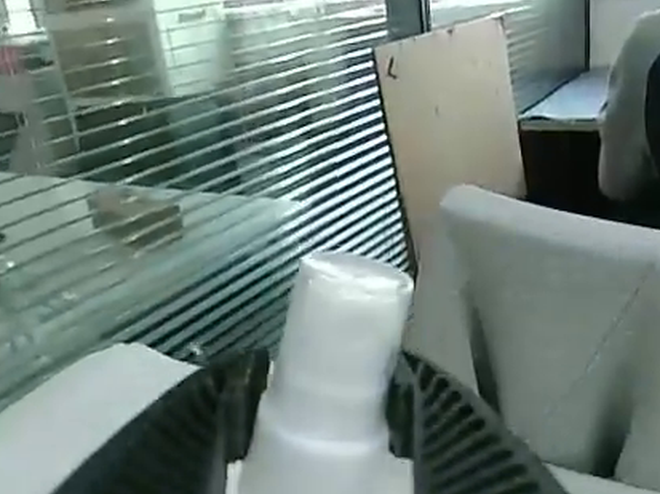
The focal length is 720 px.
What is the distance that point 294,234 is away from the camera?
3.785ft

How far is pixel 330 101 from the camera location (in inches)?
47.48

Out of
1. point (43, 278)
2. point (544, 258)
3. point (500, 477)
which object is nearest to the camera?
point (500, 477)

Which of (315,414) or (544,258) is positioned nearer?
(315,414)

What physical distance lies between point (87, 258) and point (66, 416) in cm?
20.0

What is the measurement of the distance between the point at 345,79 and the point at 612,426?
856 millimetres

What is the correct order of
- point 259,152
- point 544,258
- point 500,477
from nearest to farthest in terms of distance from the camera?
point 500,477
point 544,258
point 259,152

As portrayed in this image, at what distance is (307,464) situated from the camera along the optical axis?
0.124 m

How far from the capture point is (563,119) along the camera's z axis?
62.83 inches

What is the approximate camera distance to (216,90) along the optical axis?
1002mm

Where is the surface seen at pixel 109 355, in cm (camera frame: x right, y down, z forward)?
(-25.9, 12.7, 85.3)

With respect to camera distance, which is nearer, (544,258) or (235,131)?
(544,258)

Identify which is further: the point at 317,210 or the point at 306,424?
the point at 317,210

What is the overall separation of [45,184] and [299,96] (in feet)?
1.508

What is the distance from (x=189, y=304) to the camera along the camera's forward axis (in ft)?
3.222

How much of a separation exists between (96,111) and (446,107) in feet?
1.770

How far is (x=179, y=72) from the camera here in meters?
0.951

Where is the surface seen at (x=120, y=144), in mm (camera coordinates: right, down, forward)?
(-257, -126, 888)

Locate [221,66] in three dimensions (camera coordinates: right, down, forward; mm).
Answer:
(-152, -252, 1007)

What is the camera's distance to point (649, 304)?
1.501 feet

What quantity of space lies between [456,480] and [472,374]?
495mm

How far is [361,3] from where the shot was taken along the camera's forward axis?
4.127 ft

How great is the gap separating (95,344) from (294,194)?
1.327ft
